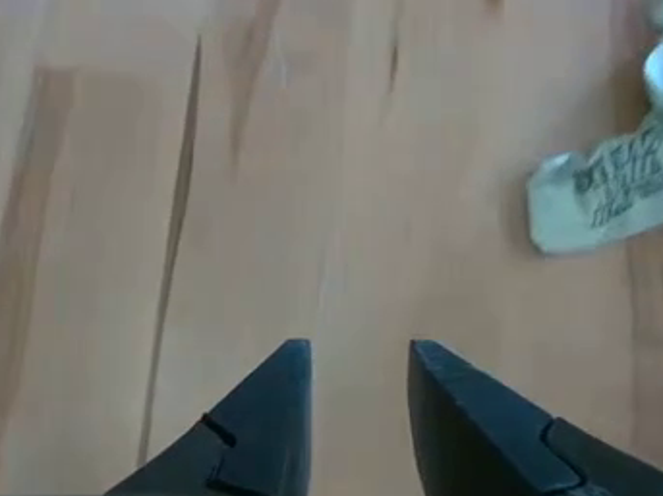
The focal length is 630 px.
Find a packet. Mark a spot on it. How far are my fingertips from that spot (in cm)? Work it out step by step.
Where the fingertips would meet: at (374, 374), depth: about 10.9 cm
Packet: at (607, 193), depth: about 16.3 cm
Forward = object depth - fingertip depth = 16.3 - 10.9 = 5.4 cm
Right of the fingertips: about 6.6 cm
Down from the fingertips: about -3.7 cm
Straight-line distance = sqrt(forward^2 + right^2 + down^2) = sqrt(5.4^2 + 6.6^2 + (-3.7)^2) = 9.3 cm
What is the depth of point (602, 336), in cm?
16.0
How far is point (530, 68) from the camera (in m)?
0.179
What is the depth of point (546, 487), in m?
0.062
